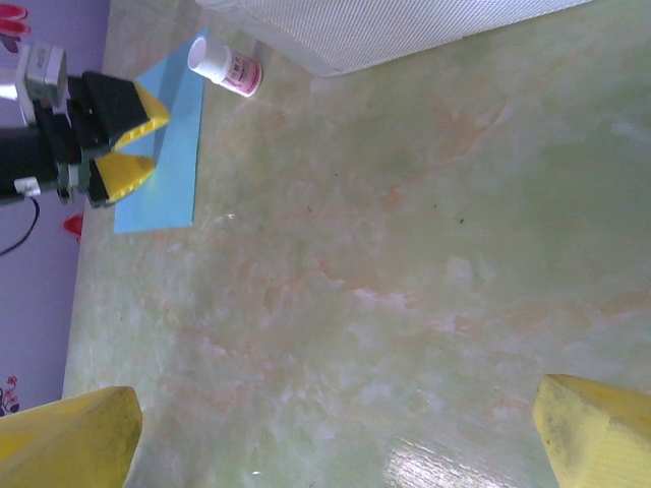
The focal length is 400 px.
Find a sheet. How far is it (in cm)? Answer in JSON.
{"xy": [173, 178], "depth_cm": 40.6}
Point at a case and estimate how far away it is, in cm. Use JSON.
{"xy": [387, 25], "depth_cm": 19.4}
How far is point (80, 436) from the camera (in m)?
0.07
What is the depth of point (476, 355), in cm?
18.5
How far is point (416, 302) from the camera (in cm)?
20.8
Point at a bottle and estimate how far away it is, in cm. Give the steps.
Pixel: (226, 67)
Endpoints: (190, 49), (259, 84)
Size in the image = √((259 − 190)² + (84 − 49)²) = 77 px
Actual size ≈ 5.6 cm
Distance from the camera = focal length × actual size ÷ size in the image = 400 × 5.6 ÷ 77 = 29.1 cm
